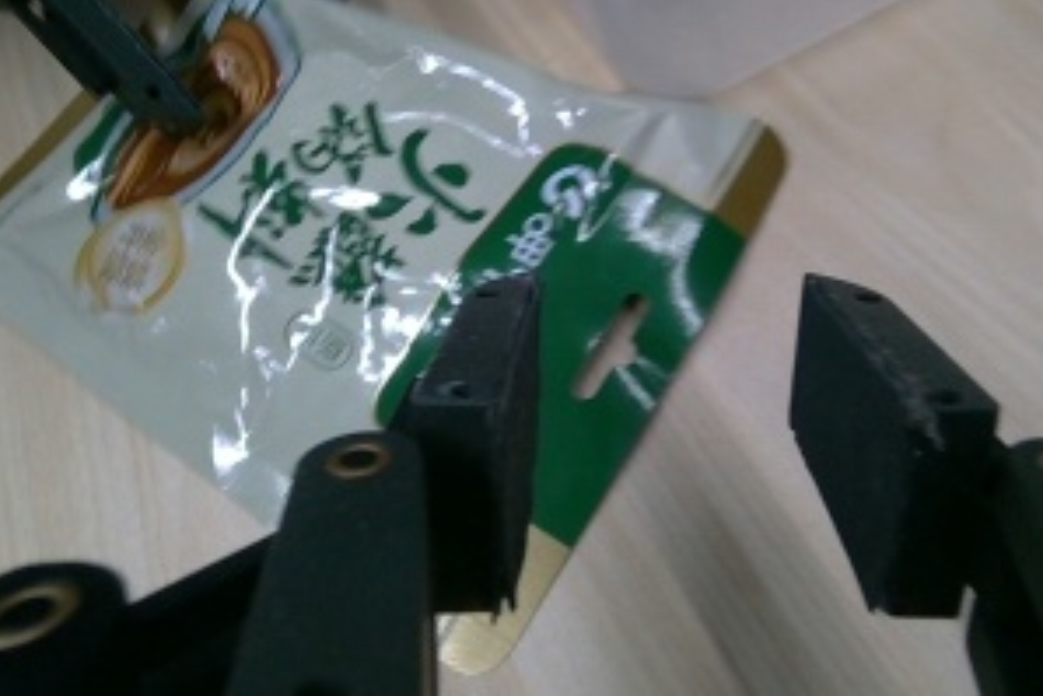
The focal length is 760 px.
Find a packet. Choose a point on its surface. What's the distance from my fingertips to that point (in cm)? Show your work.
Where the fingertips would meet: pixel (654, 320), depth ≈ 11.2 cm
Packet: pixel (236, 267), depth ≈ 17.3 cm
Ahead = object depth − fingertip depth = 17.3 − 11.2 = 6.1 cm
Right of the fingertips ≈ -9.0 cm
Down from the fingertips ≈ -0.8 cm
Straight-line distance = √(ahead² + right² + down²) = √(6.1² + (-9.0)² + (-0.8)²) = 10.9 cm
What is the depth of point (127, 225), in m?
0.186
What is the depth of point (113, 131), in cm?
19.5
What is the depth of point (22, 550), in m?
0.152
